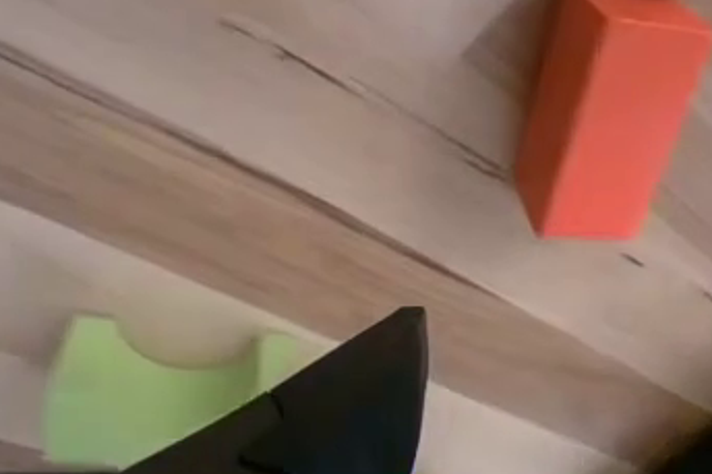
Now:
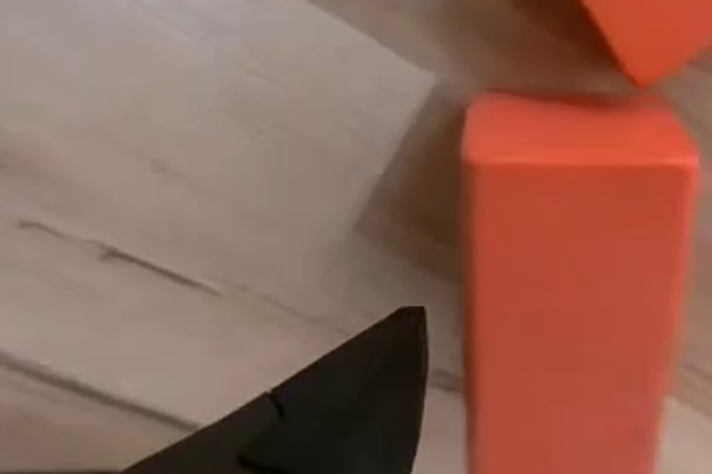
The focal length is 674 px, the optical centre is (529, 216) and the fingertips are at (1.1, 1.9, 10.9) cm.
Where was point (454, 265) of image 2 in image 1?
[523, 89]
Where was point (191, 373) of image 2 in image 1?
[316, 152]
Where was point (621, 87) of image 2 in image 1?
out of view
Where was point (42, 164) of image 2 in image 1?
out of view
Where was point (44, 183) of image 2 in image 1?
out of view
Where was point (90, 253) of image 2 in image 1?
[269, 52]
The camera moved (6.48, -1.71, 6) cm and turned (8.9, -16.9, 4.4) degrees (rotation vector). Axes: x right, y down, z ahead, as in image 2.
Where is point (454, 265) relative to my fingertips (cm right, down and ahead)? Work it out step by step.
Same point in image 1: (523, 89)
Lens distortion: small
With the camera's turn undone = (523, 89) rotated by (-8.9, 16.9, -4.4) degrees = (720, 186)
Shift in x = 720 - 454 = 266 px
Pixels from centre = 720 - 529 = 191 px
Depth = (focal length * move right - pixels from centre * move ahead) / shift = (674 * 6.48 - 191 * 6) / 266 = (4367.52 - 1146) / 266 = 3221.52 / 266 = 12.1 cm
Right of the camera = (x - centre x) * depth / focal length = (454 - 529) * 12.1 / 674 = -1.3 cm
Down from the camera = (y - centre y) * depth / focal length = (265 - 216) * 12.1 / 674 = 0.9 cm
Offset = (right, down, depth) - fingertips = (-1.3, 0.9, 12.1) - (1.1, 1.9, 10.9) = (-2.4, -1.0, 1.2) cm
Between the fingers? maybe
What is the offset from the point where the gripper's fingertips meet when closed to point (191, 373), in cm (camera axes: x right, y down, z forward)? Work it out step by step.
Same point in image 1: (316, 152)
Lens distortion: small
With the camera's turn undone = (316, 152) rotated by (-8.9, 16.9, -4.4) degrees = (522, 266)
Shift in x = 522 - 191 = 331 px
Pixels from centre = 522 - 529 = -7 px
Depth = (focal length * move right - pixels from centre * move ahead) / shift = (674 * 6.48 - (-7) * 6) / 331 = (4367.52 - (-42)) / 331 = 4409.52 / 331 = 13.3 cm
Right of the camera = (x - centre x) * depth / focal length = (191 - 529) * 13.3 / 674 = -6.7 cm
Down from the camera = (y - centre y) * depth / focal length = (373 - 216) * 13.3 / 674 = 3.1 cm
Offset = (right, down, depth) - fingertips = (-6.7, 3.1, 13.3) - (1.1, 1.9, 10.9) = (-7.8, 1.2, 2.4) cm
Between the fingers? no
